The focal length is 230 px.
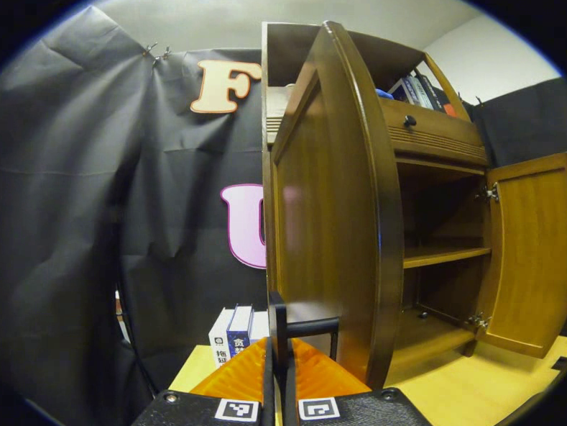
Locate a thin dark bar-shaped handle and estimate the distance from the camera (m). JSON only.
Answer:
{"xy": [314, 327], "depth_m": 0.119}

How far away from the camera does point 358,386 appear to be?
0.216ft

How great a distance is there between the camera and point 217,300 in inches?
26.27

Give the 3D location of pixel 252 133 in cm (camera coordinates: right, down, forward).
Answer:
(-10.4, -31.2, 74.4)

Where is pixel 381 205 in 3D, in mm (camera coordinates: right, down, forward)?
(45, -5, 98)

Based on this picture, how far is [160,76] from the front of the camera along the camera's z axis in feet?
2.163

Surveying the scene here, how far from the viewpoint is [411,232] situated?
715mm

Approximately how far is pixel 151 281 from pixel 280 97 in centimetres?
60.4

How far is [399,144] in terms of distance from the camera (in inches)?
14.70

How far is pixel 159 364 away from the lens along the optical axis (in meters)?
0.500

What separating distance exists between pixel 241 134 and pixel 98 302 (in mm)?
711

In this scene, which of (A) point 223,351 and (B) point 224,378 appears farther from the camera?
(A) point 223,351

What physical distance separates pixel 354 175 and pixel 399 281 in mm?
66

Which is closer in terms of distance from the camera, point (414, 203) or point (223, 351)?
point (223, 351)

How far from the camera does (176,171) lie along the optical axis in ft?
2.141

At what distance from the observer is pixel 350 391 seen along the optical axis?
0.062 m

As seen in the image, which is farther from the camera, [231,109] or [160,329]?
[231,109]

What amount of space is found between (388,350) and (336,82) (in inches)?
6.99
